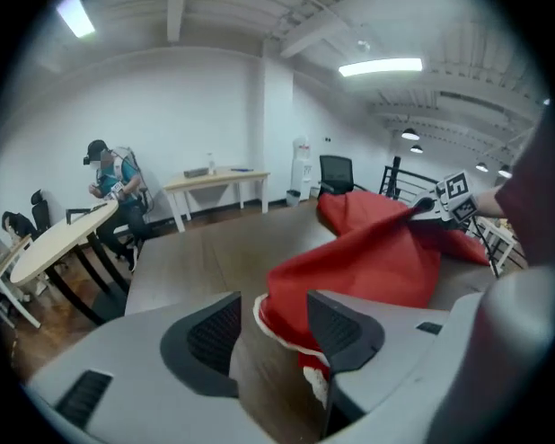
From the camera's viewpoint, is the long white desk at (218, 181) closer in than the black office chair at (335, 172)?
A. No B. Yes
B.
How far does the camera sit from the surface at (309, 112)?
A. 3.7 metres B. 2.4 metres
B.
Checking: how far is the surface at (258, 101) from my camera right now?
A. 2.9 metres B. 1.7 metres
B.
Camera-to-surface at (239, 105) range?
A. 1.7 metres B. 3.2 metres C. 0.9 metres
A.
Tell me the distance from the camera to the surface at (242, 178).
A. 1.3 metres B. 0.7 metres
A.
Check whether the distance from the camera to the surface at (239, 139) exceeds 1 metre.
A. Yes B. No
A.
